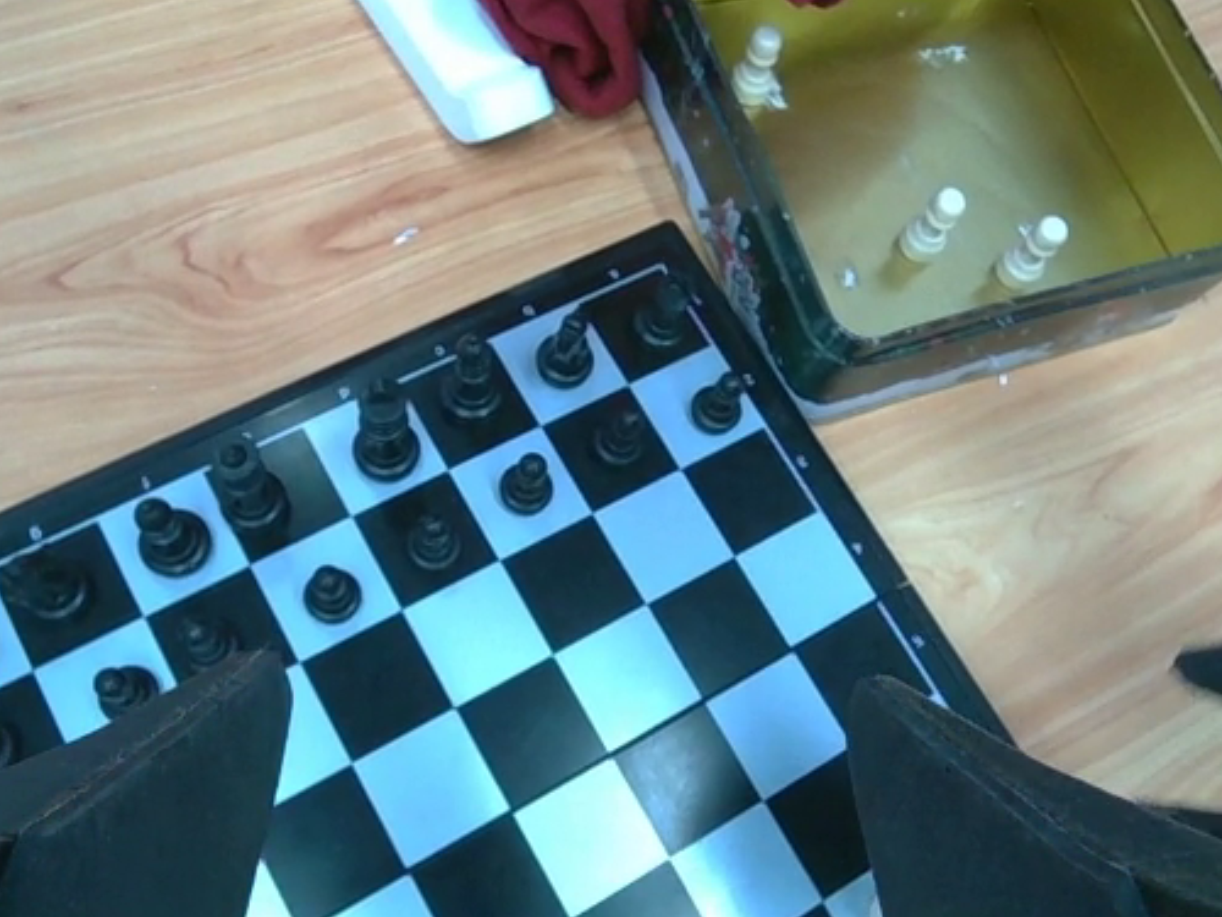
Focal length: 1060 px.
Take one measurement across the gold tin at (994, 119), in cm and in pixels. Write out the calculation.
Physical size ≈ 18.0 cm
Opposite edges: (693, 212), (1201, 56)
Size in pixels = sqrt((1201 - 693)^2 + (212 - 56)^2) = 531 px
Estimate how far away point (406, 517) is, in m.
0.307
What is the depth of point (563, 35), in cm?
34.1
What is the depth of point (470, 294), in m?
0.349
